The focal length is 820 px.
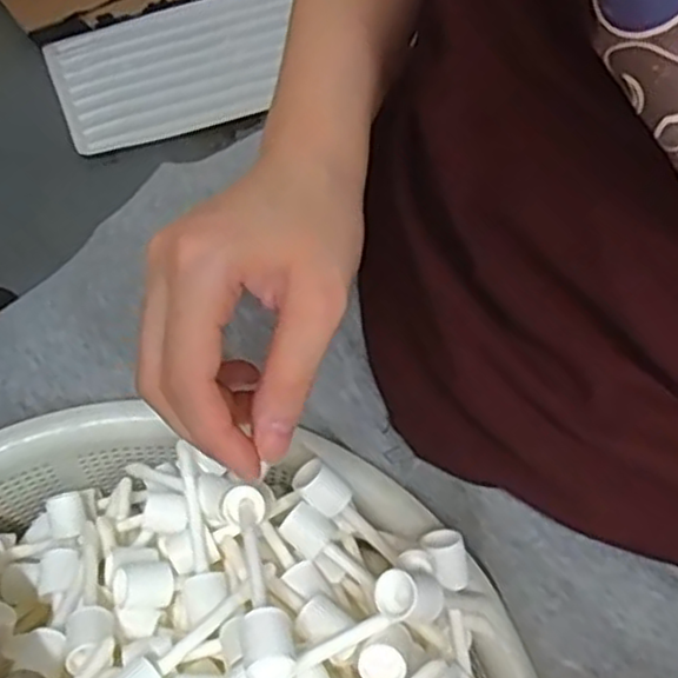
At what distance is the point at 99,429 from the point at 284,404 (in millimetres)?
157

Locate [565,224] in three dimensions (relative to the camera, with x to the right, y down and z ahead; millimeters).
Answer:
(73, -37, 271)

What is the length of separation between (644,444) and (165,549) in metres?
0.206

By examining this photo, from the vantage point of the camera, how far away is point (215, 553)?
14.30 inches

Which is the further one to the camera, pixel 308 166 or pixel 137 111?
pixel 137 111

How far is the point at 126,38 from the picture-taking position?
1279 millimetres

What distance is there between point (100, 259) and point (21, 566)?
157 millimetres

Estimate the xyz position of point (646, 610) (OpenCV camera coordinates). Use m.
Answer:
(0.117, 0.104, 0.327)

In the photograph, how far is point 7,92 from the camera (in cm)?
112.2

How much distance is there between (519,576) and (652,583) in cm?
5.0

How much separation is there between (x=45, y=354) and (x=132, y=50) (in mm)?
993

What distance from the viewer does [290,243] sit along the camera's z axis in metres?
0.281

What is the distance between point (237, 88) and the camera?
1.245m

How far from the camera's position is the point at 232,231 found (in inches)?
10.69

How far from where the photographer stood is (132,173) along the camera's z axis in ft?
3.914

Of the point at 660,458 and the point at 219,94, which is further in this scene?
the point at 219,94

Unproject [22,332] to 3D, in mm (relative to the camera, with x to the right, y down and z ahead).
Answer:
(-167, -3, 428)

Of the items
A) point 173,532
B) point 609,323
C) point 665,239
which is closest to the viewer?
point 665,239

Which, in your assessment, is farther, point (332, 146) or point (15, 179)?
point (15, 179)

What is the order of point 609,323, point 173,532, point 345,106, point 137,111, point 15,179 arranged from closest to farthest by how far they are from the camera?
point 609,323 < point 345,106 < point 173,532 < point 15,179 < point 137,111

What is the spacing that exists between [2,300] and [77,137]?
0.277 meters

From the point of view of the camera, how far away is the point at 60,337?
0.413 metres

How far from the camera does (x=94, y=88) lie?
4.030 ft
